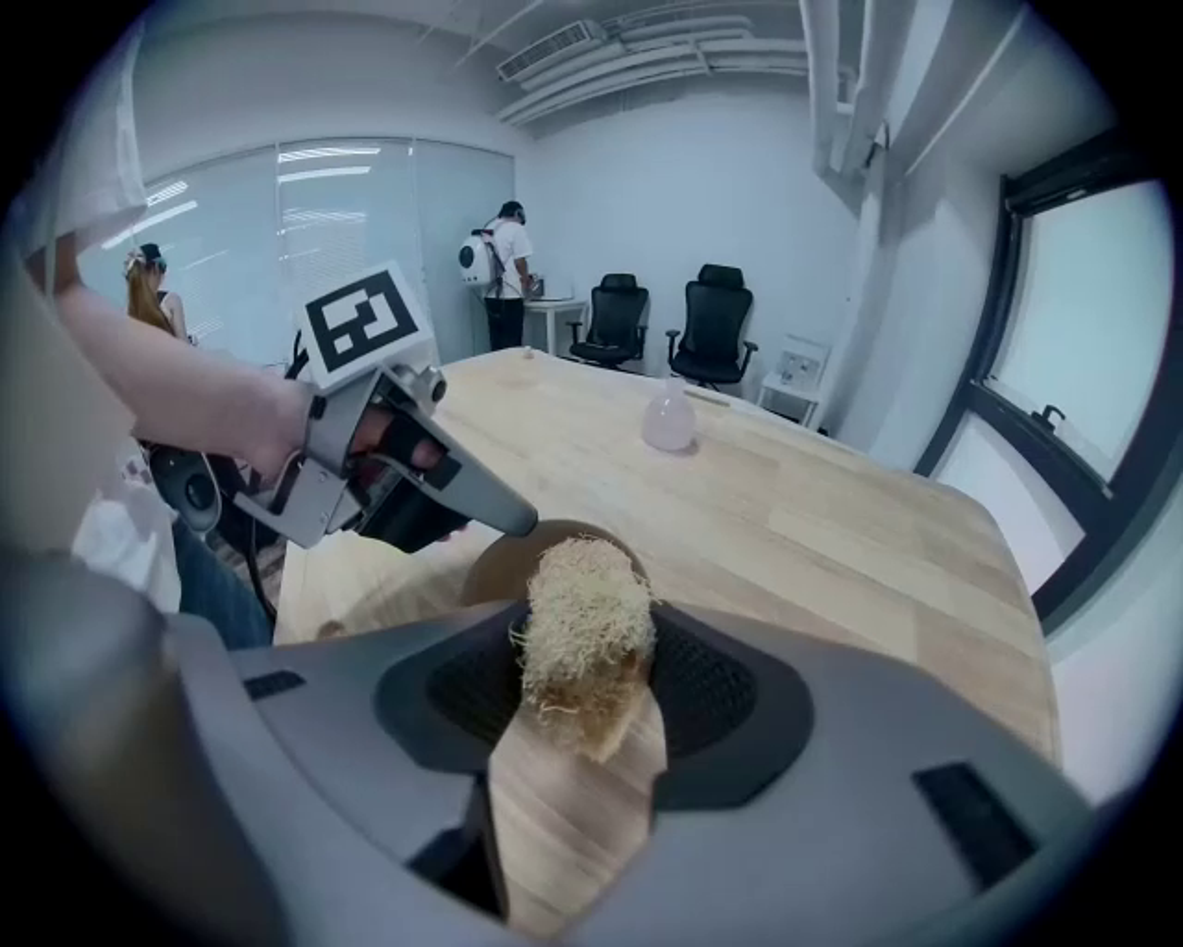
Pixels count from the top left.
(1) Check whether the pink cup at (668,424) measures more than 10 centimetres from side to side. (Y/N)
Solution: N.
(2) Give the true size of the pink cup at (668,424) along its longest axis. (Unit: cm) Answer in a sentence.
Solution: Measured along its longest side, the pink cup at (668,424) is about 9.7 centimetres.
